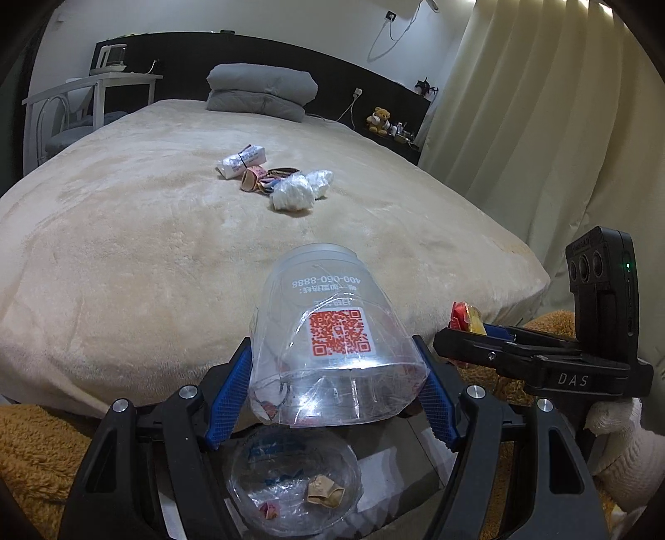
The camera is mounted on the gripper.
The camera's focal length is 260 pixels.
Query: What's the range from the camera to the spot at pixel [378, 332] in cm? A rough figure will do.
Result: 8
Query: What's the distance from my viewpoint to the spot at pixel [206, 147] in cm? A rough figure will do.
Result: 46
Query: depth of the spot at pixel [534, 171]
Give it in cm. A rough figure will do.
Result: 101
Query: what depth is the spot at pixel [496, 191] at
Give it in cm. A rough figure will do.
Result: 129
